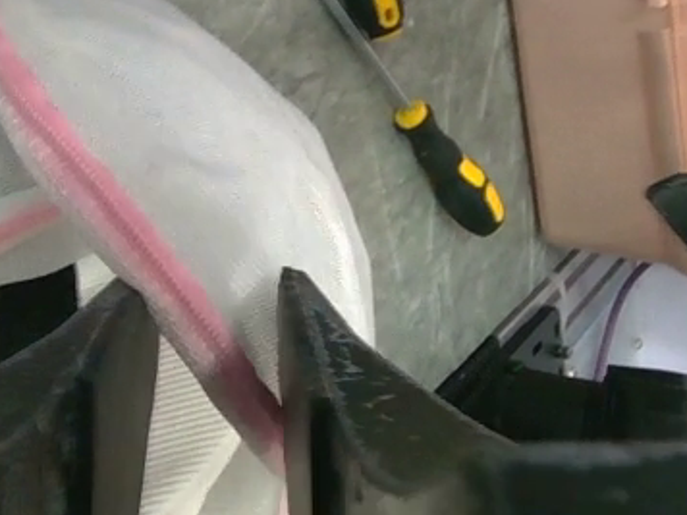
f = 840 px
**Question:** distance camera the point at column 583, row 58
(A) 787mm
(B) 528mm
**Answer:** B

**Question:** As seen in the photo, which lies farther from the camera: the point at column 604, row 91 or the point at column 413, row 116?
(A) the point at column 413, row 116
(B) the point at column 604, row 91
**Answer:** B

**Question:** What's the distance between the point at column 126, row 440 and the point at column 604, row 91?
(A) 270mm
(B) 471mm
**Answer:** B

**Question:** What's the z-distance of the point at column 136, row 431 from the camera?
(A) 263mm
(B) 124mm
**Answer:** B

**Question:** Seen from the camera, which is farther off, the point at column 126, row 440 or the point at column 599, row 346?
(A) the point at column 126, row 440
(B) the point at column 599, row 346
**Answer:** B

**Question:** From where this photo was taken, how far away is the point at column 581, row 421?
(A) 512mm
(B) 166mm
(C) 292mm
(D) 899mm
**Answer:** A

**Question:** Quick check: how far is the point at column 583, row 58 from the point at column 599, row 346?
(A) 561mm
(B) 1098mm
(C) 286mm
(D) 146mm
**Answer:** C

